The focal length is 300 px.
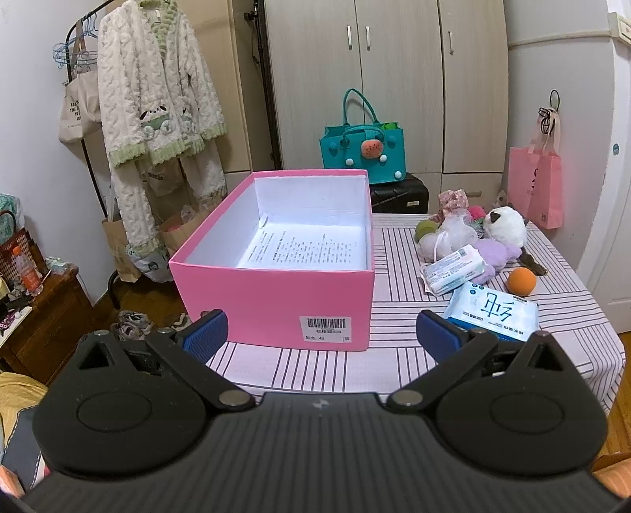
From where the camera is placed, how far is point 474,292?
1.054ft

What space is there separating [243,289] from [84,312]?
3.052 feet

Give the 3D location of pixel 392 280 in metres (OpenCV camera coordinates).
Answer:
(0.100, 0.051, 0.390)

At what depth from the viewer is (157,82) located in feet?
2.498

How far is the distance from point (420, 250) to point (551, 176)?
0.726 m

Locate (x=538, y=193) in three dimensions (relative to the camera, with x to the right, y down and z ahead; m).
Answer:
(0.780, -0.177, 0.817)

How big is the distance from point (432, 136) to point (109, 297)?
1747mm

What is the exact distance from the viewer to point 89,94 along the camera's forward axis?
77.9 cm

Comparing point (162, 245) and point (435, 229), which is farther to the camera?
point (162, 245)

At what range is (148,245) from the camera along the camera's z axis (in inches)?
35.23

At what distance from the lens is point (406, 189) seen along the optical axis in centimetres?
101.4

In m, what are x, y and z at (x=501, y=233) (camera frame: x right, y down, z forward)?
(0.288, -0.016, 0.398)

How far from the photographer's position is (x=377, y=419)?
5.0cm

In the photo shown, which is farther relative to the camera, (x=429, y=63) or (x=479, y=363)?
(x=429, y=63)

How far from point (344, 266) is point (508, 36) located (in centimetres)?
136.2

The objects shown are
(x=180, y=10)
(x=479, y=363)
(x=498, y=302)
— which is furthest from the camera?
(x=180, y=10)

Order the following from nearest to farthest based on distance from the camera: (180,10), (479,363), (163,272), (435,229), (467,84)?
1. (479,363)
2. (435,229)
3. (180,10)
4. (467,84)
5. (163,272)

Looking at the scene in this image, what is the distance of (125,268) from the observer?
4.008 ft

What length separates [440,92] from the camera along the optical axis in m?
1.009

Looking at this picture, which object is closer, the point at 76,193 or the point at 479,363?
the point at 479,363

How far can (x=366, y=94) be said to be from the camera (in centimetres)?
102.6

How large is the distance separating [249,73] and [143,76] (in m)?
0.561

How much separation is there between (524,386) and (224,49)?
1.350 metres
